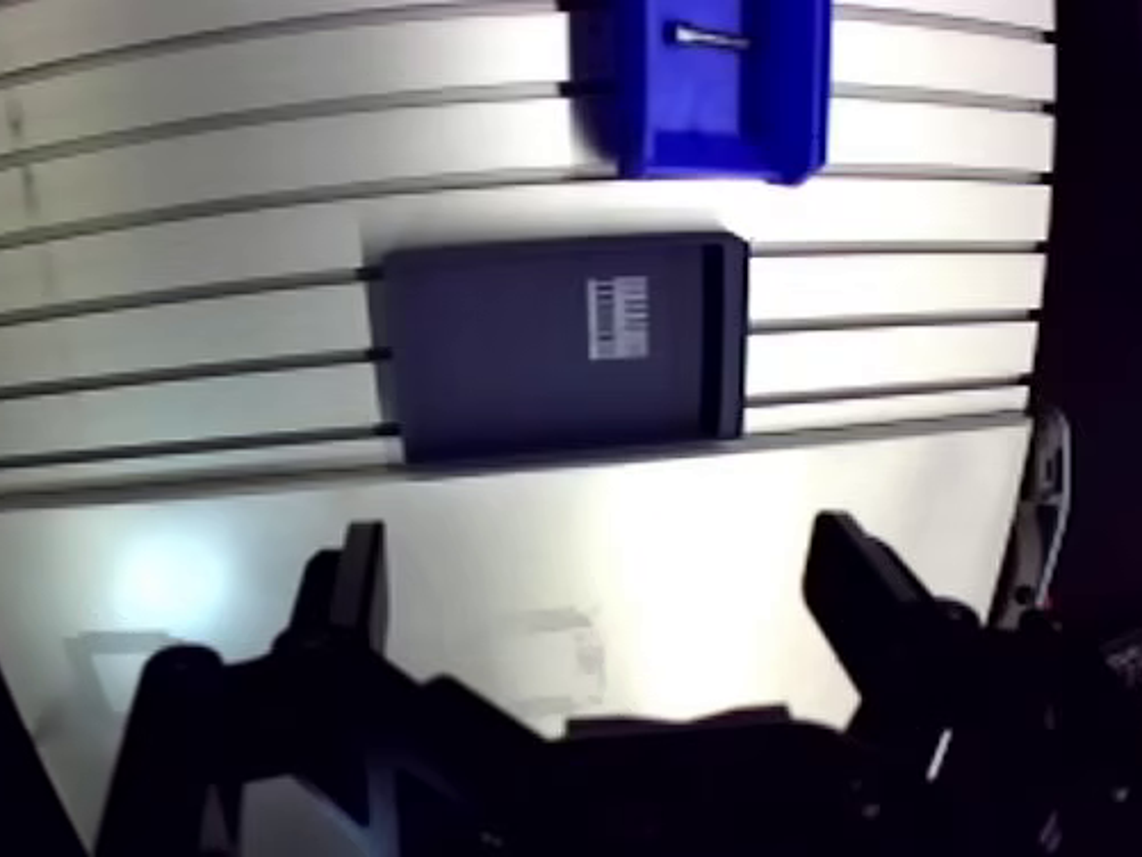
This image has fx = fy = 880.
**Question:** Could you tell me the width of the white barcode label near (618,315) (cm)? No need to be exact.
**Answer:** That'd be about 4 centimetres.

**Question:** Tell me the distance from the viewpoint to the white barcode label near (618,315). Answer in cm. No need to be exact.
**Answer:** I'd say 51 centimetres.

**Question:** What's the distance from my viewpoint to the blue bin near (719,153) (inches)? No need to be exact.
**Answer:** Looks like 18 inches.

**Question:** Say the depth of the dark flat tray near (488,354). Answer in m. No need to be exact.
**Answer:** I'd estimate 0.52 metres.

